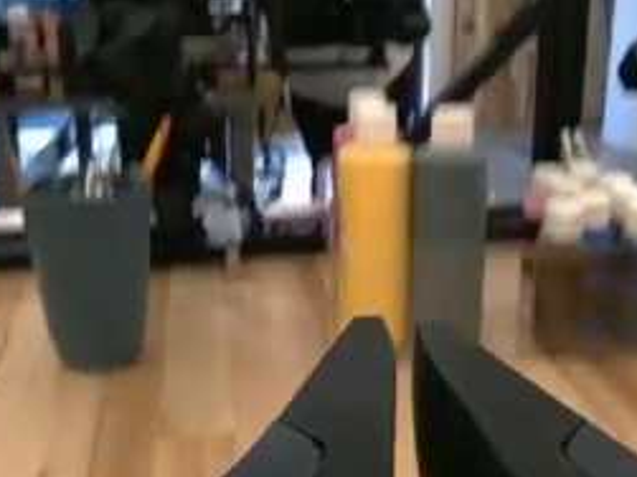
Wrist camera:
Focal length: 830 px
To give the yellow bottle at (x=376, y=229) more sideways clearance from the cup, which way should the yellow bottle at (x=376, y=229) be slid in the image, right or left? right
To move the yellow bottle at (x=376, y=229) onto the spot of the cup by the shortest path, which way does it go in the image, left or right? left
